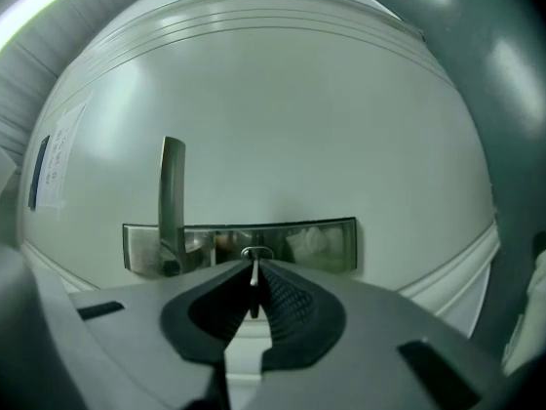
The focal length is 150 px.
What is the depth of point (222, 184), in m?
0.183
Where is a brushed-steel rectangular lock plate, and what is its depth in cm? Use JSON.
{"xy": [320, 245], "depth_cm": 15.8}
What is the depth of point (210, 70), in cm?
22.3
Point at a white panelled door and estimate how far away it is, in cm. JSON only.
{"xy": [276, 105], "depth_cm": 20.3}
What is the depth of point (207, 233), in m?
0.160
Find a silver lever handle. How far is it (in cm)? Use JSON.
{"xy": [172, 197], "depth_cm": 11.6}
